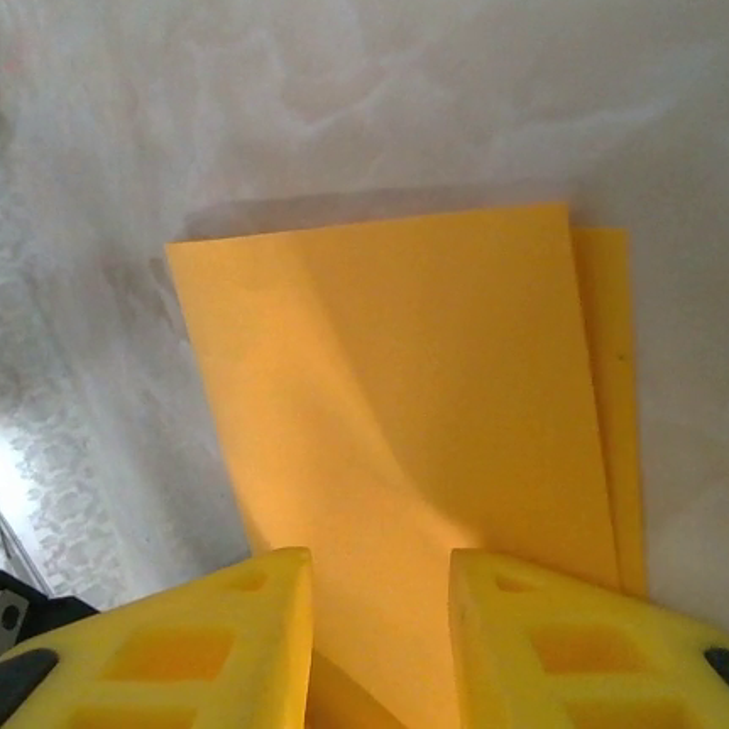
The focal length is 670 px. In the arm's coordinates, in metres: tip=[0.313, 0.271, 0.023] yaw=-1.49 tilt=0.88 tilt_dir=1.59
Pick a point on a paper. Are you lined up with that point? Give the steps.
Paper: at (396, 366)
Going straight down, the gripper lands at: (444, 544)
Error right in the picture ≈ -0.010 m
Error up in the picture ≈ 0.027 m
Picture right, in the arm's axes = (cos(yaw), sin(yaw)) = (cos(-1.49), sin(-1.49)) = (0.081, -0.997)
Picture up, in the arm's axes = (-sin(yaw), cos(yaw)) = (0.997, 0.081)
Move = error right * picture right + error up * picture up = -0.010 * (0.081, -0.997) + 0.027 * (0.997, 0.081) = (0.026, 0.012) m
Target = tip + move = (0.313, 0.271) + (0.026, 0.012) = (0.339, 0.283) m
Length of the move = sqrt(0.026^2 + 0.012^2) = 0.029 m
Lined up (within 0.02 m)? 0.029 >= 0.02, so no
